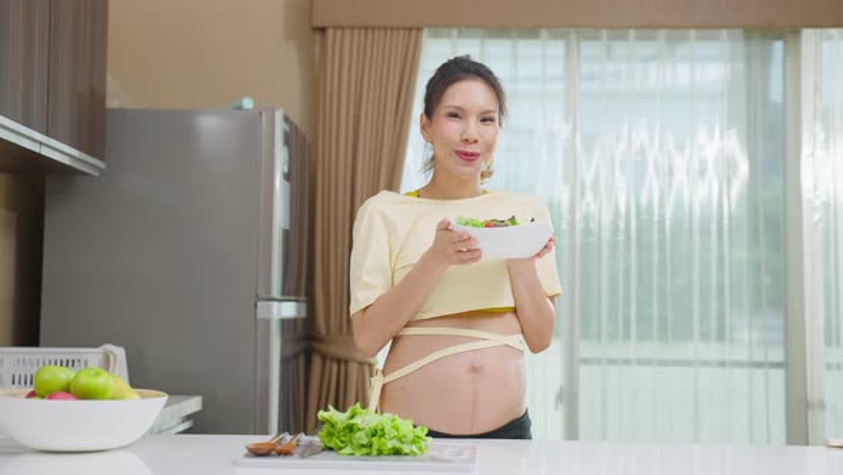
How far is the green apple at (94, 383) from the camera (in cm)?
140.4
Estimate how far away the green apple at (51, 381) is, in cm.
143.1
